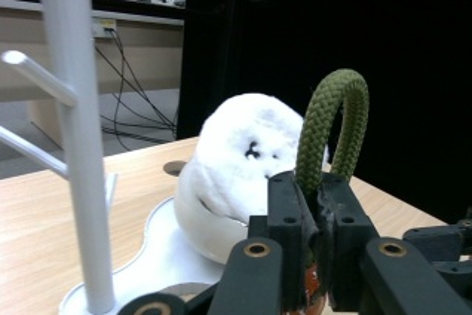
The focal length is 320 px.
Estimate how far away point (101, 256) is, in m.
0.23
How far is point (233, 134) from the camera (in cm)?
28.7
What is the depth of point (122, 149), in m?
1.76
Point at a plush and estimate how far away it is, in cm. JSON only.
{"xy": [247, 147], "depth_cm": 29.8}
